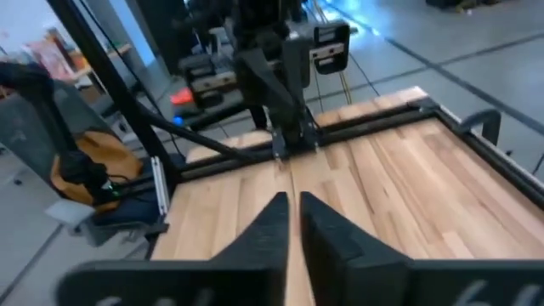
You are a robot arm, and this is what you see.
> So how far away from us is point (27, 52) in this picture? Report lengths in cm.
~209.9 cm.
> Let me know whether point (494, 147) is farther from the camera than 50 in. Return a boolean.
False
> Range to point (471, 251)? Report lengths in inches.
~16.4 in.
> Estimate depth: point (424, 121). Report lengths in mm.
~702 mm.
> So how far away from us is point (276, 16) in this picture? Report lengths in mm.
~299 mm.
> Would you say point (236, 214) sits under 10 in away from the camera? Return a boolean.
False
